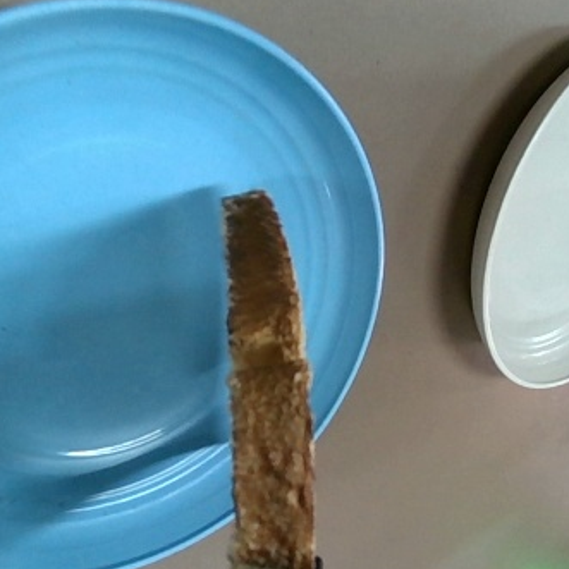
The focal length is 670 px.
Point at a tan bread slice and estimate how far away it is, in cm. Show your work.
Location: (272, 556)
Edge pixels: (233, 411), (310, 411)
Apparent span = 310 − 233 = 77 px
True span ≈ 1.5 cm
Depth = focal length × true span / apparent span = 670 × 1.5 / 77 = 13.1 cm
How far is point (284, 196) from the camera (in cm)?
24.9
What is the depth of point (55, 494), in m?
0.239
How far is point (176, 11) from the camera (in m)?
0.186
